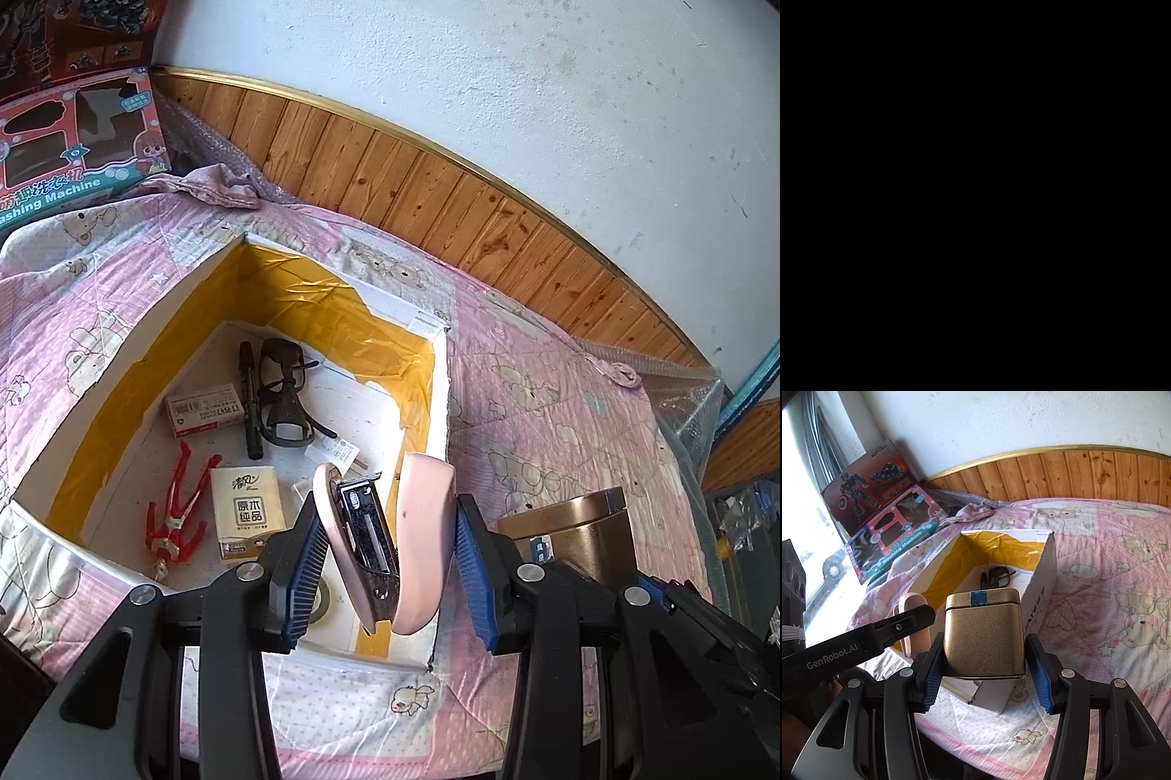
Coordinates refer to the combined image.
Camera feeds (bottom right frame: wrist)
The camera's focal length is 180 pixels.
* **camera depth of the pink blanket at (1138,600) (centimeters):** 26.0
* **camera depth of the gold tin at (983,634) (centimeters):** 9.9
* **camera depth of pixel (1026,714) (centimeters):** 22.0
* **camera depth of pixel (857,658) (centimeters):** 8.0
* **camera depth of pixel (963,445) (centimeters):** 62.1
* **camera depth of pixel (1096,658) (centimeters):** 23.5
